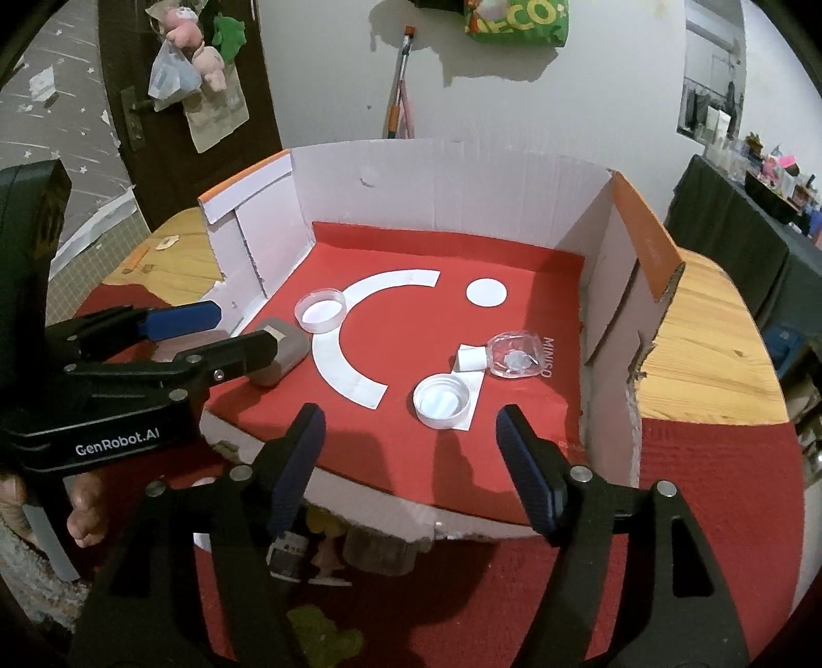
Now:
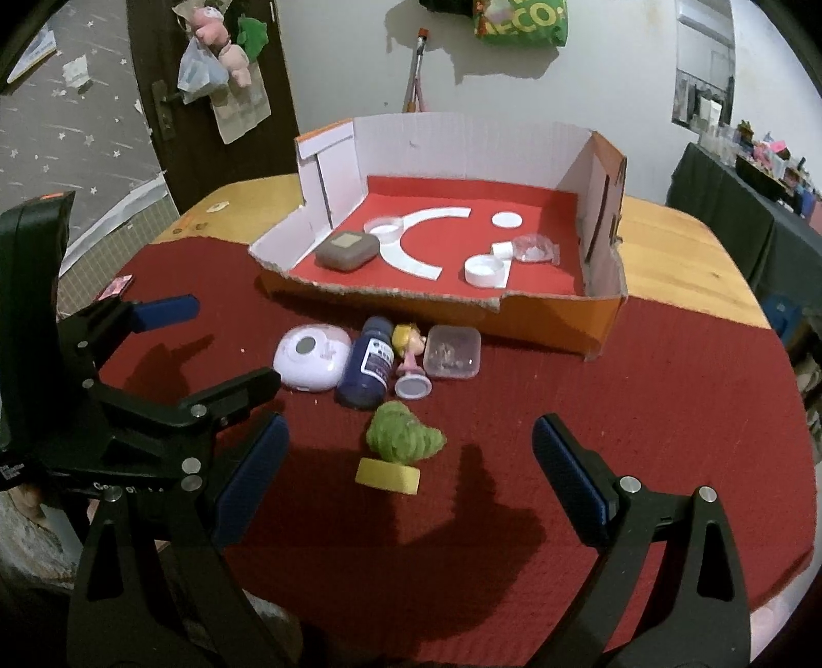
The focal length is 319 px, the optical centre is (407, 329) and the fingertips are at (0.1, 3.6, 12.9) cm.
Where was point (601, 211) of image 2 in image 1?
[619, 307]
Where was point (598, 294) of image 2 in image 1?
[599, 447]
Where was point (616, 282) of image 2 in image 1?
[627, 455]
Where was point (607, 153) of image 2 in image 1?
[637, 219]
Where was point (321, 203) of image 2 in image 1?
[247, 270]
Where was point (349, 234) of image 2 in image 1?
[271, 328]
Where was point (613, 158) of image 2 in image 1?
[654, 243]
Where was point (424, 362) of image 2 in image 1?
[344, 553]
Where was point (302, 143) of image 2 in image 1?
[210, 202]
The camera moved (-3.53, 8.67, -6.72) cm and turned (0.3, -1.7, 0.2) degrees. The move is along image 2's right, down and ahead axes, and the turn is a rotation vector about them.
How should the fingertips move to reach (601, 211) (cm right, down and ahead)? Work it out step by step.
Same point in image 1: (619, 307)
Lens distortion: too large to triangulate
Depth ~ 21.6 cm
Right of the camera ~ 16.1 cm
Down from the camera ~ -9.7 cm
From the fingertips = (right, down, depth) - fingertips = (16.1, -9.7, 21.6) - (0.1, 3.6, 12.9) = (16.0, -13.3, 8.7) cm
Would closing now pinch that exact spot? no
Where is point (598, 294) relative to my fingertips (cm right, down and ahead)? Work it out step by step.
Same point in image 1: (599, 447)
Lens distortion: too large to triangulate
Depth ~ 20.5 cm
Right of the camera ~ 14.2 cm
Down from the camera ~ -2.6 cm
From the fingertips = (right, down, depth) - fingertips = (14.2, -2.6, 20.5) - (0.1, 3.6, 12.9) = (14.1, -6.2, 7.6) cm
Would closing now pinch that exact spot? no
